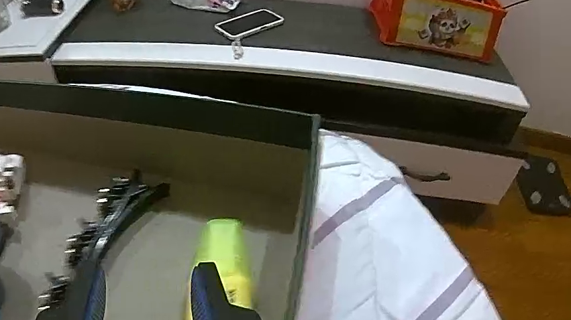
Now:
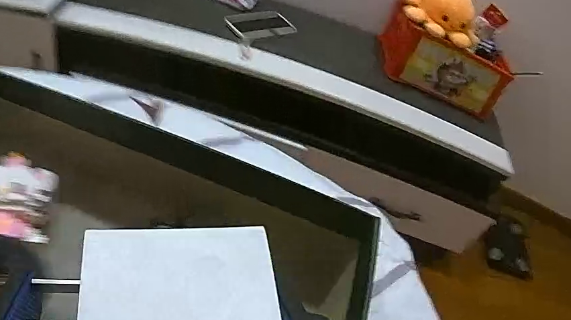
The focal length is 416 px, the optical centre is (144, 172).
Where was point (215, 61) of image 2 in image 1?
[209, 66]
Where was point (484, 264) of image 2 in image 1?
[524, 210]
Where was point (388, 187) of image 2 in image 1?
[409, 152]
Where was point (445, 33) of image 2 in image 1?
out of view
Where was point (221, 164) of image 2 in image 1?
[161, 106]
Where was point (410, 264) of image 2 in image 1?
[396, 179]
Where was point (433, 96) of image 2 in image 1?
[432, 52]
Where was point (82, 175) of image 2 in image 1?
[48, 154]
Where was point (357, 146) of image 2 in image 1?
[368, 118]
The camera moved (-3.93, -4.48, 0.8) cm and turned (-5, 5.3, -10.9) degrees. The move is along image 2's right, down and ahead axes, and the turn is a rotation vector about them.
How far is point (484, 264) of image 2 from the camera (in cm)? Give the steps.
Same point in image 1: (524, 210)
Lens distortion: too large to triangulate
Estimated depth ~ 98.5 cm
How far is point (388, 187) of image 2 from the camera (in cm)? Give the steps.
Same point in image 1: (409, 152)
Lens distortion: too large to triangulate
Estimated depth ~ 86.5 cm
